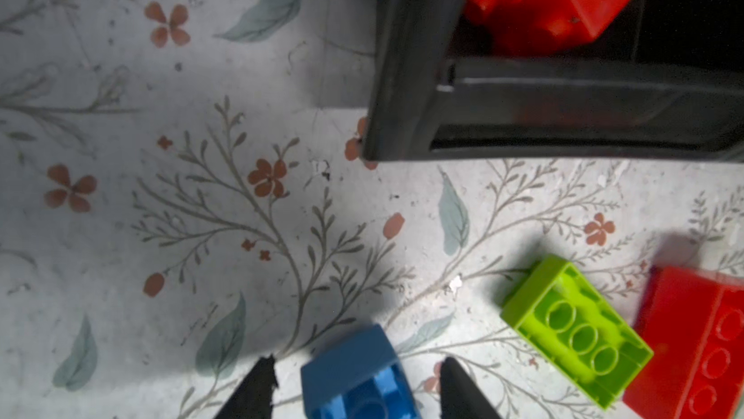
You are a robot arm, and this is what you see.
### How far are you from the red lego at (703, 318)? Measure from the fingertips. Report lengths in cm.
13.5 centimetres

### Does the green lego at (557, 310) appear on the left or right relative to the tool tip?
right

### would 4 centimetres of forward travel leave the gripper short of the green lego at (557, 310)
no

